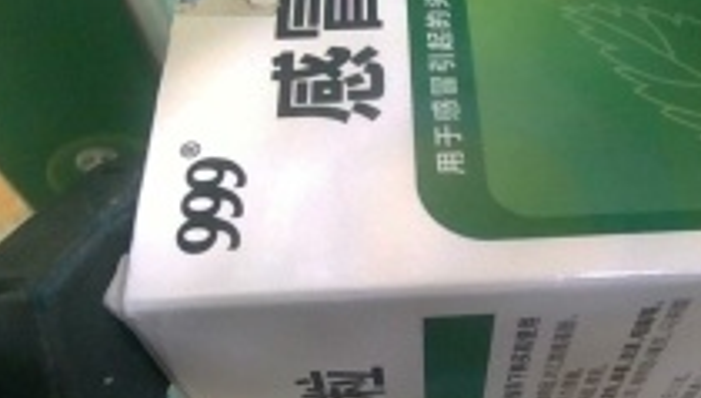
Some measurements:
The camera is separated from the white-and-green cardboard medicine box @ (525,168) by 2.8 in.
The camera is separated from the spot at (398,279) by 2.6 in.
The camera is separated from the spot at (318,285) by 2.6 in.
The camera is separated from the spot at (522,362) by 3.0 in.
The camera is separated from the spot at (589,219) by 2.6 in.
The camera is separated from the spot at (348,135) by 3.0 in.
